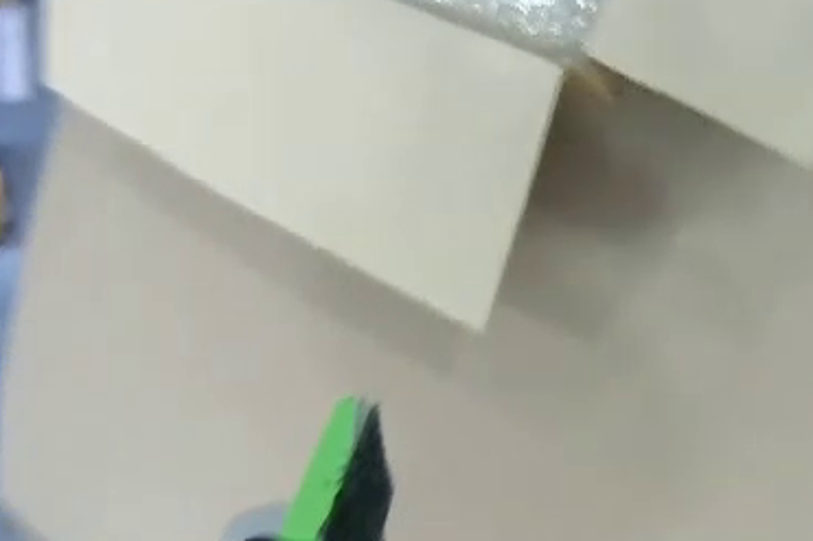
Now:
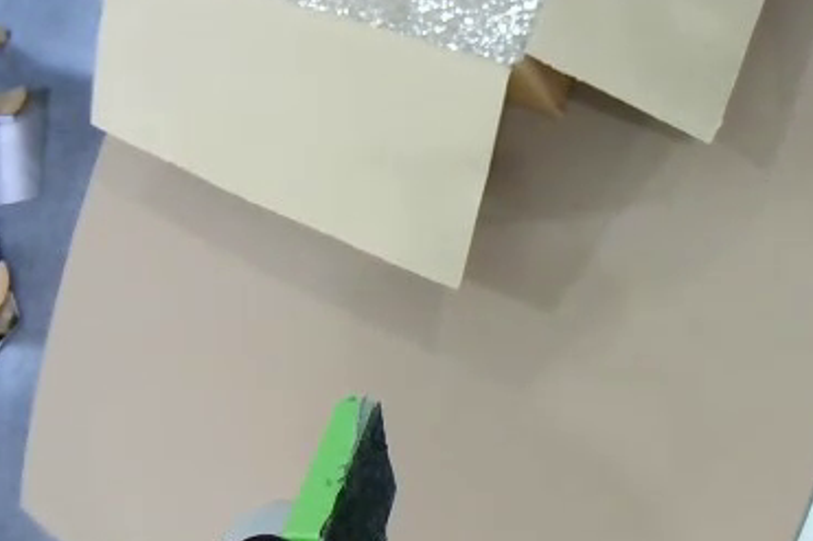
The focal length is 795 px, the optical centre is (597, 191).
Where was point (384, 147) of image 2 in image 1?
[395, 153]
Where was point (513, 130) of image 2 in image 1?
[557, 114]
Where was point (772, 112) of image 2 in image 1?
out of view
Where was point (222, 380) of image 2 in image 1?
[207, 384]
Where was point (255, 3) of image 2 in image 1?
out of view
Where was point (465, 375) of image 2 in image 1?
[490, 407]
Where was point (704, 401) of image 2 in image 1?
[770, 458]
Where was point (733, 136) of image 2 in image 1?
out of view
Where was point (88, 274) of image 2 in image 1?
[55, 249]
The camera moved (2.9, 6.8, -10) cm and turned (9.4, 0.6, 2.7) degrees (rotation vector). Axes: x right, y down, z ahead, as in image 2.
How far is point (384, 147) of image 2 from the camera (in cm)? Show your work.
Match in image 1: (395, 153)
Lens distortion: small
Without the rotation = (395, 153) rotated by (-9.4, -0.6, -2.7) degrees = (386, 294)
Disparity in y = 294 - 147 = 147 px
Pixels from centre = 294 - 191 = 103 px
Depth = (focal length * move down - pixels from centre * move ahead) / disparity = (795 * 6.8 - 103 * (-10)) / 147 = (5406 - (-1030)) / 147 = 6436 / 147 = 43.8 cm
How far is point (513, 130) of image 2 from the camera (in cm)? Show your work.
Match in image 1: (557, 114)
Lens distortion: small
Without the rotation = (557, 114) rotated by (-9.4, -0.6, -2.7) degrees = (548, 247)
Disparity in y = 247 - 130 = 117 px
Pixels from centre = 247 - 191 = 56 px
Depth = (focal length * move down - pixels from centre * move ahead) / disparity = (795 * 6.8 - 56 * (-10)) / 117 = (5406 - (-560)) / 117 = 5966 / 117 = 51.0 cm
